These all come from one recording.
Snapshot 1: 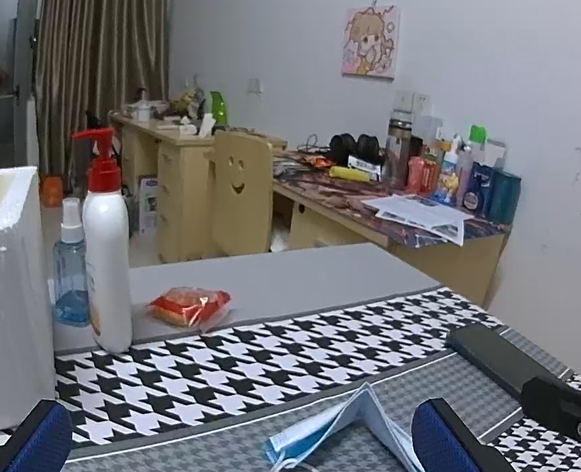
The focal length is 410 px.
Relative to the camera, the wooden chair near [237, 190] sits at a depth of 1272 mm.
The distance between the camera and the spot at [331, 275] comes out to 575 mm.
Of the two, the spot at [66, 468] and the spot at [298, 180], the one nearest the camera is the spot at [66, 468].
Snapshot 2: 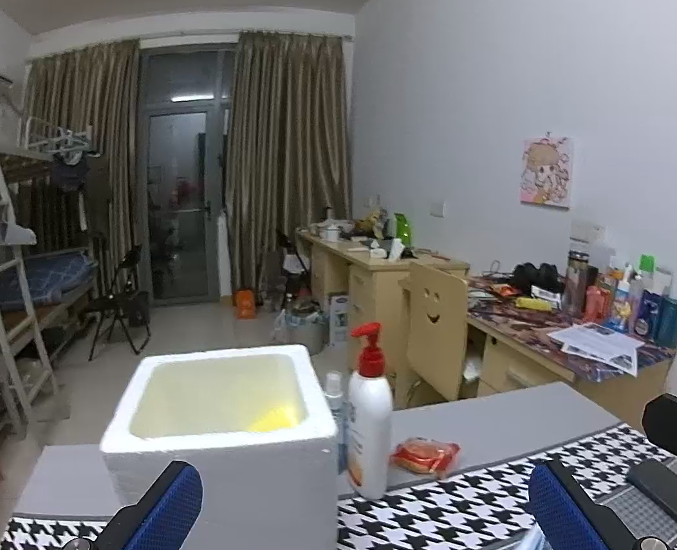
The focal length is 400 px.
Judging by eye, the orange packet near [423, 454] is 439 mm from the camera.
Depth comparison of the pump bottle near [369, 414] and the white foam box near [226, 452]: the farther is the pump bottle.
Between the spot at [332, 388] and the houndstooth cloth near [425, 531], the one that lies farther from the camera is the spot at [332, 388].
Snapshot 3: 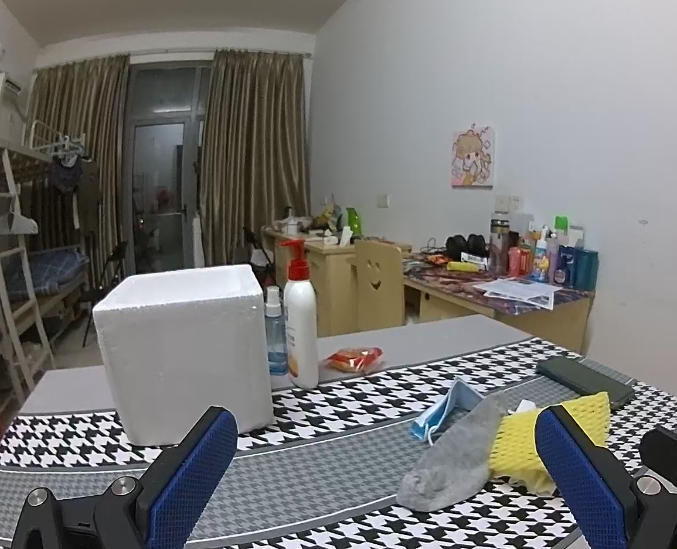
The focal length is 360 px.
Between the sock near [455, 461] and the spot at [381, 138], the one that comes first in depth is the sock near [455, 461].
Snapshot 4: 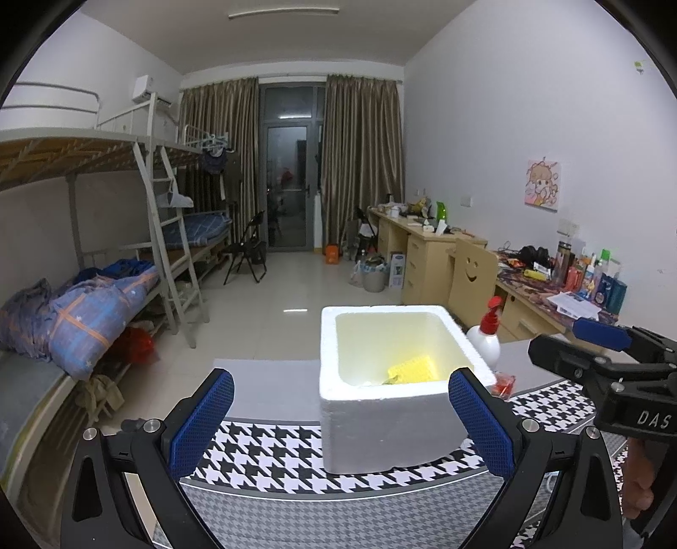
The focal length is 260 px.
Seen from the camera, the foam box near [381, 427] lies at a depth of 229 mm.
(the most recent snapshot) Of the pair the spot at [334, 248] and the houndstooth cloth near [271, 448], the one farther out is the spot at [334, 248].
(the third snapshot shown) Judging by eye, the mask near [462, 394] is 400 mm from the camera.
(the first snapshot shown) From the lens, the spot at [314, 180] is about 1178 mm away.
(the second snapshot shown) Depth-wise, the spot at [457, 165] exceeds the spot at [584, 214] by 835 mm.
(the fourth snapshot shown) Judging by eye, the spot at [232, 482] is 249 mm from the camera.
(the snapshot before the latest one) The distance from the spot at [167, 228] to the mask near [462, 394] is 3903 mm.
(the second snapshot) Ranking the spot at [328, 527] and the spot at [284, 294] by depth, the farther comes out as the spot at [284, 294].
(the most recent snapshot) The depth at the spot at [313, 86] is 2931 mm.
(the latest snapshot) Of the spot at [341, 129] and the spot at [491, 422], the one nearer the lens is the spot at [491, 422].
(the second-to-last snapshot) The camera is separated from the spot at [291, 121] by 3800 mm.
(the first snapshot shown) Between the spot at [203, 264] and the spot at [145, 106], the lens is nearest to the spot at [203, 264].
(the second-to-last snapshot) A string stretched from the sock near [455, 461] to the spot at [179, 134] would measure 4123 mm.
